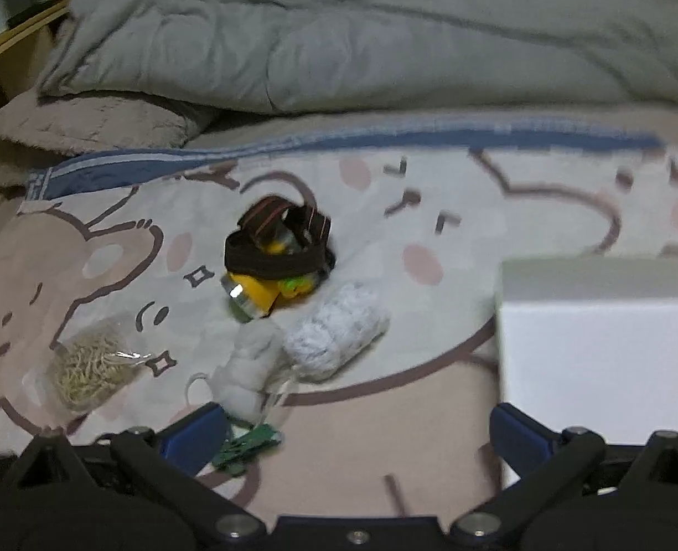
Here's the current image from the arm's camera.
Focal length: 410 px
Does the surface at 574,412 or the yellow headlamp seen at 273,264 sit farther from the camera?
The farther one is the yellow headlamp seen at 273,264.
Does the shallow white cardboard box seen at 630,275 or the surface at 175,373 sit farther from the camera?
The farther one is the surface at 175,373.
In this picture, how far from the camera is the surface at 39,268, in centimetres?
Approximately 44.7 centimetres.
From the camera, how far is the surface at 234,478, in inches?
The depth is 9.9 inches.
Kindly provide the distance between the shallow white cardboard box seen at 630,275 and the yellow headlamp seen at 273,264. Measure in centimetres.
roughly 28.2 centimetres
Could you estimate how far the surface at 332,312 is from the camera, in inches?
11.4 inches from the camera.
